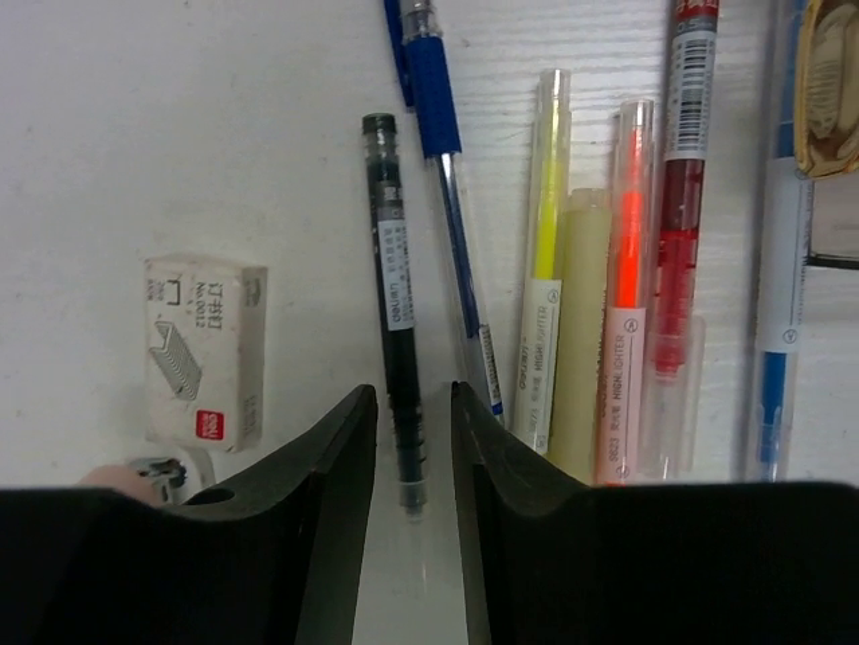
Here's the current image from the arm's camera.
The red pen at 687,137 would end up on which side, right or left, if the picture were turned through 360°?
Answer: Right
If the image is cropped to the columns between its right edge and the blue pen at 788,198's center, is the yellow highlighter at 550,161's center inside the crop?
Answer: No
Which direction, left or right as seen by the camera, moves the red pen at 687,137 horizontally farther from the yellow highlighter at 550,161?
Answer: Right
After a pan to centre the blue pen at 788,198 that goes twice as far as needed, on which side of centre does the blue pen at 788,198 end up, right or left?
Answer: Left
